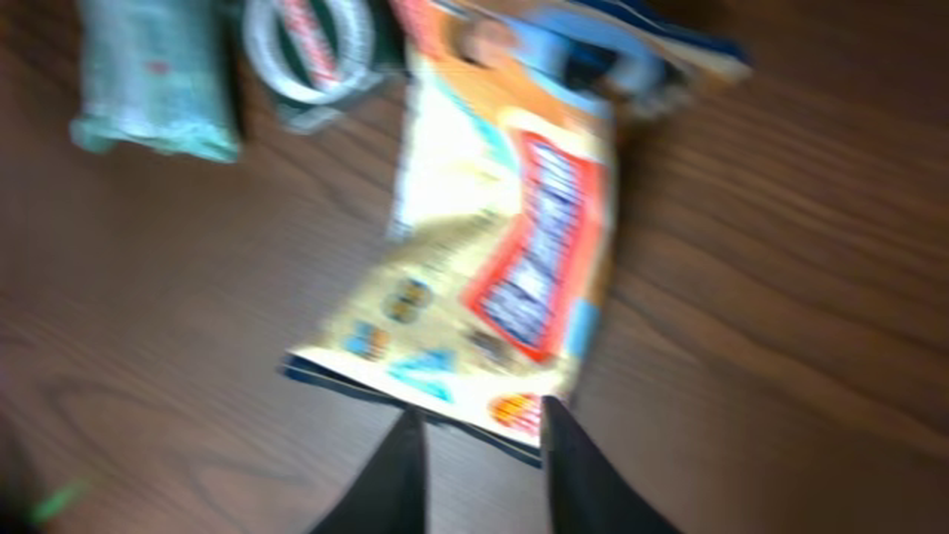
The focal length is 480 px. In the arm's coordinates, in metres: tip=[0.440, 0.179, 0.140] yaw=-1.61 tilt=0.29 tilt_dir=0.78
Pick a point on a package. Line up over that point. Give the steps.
Package: pixel (455, 335)
Going straight down, the gripper lands at: (525, 299)
Offset right in the picture ≈ -0.028 m
Offset up in the picture ≈ -0.018 m
Picture right, in the arm's axes = (cos(yaw), sin(yaw)) = (cos(-1.61), sin(-1.61)) = (-0.039, -0.999)
Picture up, in the arm's axes = (-sin(yaw), cos(yaw)) = (0.999, -0.039)
Move = offset right * picture right + offset up * picture up = -0.028 * (-0.039, -0.999) + (-0.018) * (0.999, -0.039) = (-0.017, 0.029) m
Target = tip + move = (0.440, 0.179) + (-0.017, 0.029) = (0.423, 0.208) m
Length of the move = sqrt((-0.017)^2 + 0.029^2) = 0.034 m
Lined up already (within 0.02 m)? 0.034 >= 0.02, so no
